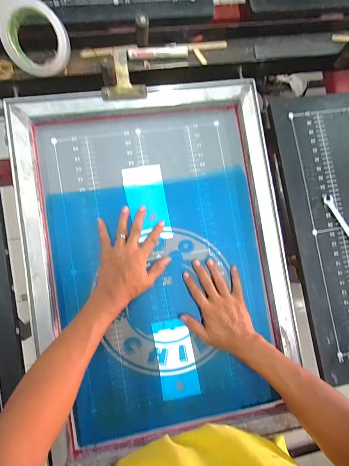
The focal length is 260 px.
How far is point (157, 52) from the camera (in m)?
0.502
